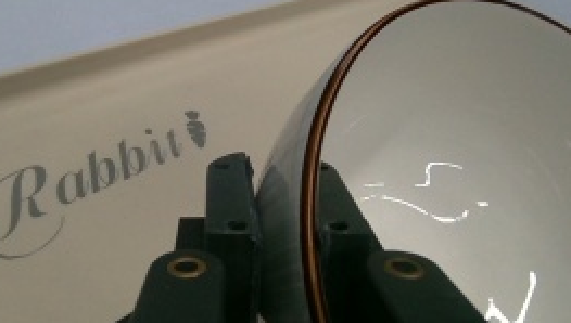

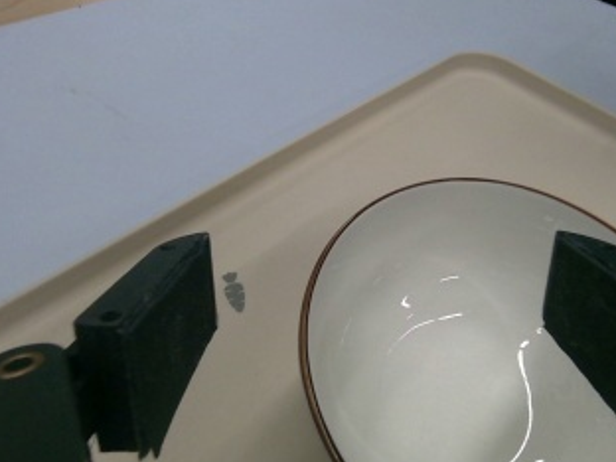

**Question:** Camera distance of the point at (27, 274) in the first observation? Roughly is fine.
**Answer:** 6 inches.

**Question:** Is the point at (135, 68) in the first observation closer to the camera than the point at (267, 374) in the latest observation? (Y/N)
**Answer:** N.

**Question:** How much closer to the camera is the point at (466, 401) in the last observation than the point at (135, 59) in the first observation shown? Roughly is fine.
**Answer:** 2 inches.

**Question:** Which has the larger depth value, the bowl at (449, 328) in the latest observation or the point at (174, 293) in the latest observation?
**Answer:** The bowl at (449, 328) in the latest observation.

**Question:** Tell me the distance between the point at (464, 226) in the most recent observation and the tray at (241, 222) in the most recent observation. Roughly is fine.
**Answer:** 4 inches.

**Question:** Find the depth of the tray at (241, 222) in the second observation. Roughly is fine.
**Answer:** 8 inches.

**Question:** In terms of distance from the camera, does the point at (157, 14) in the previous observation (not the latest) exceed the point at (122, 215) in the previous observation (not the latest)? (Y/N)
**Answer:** Y.

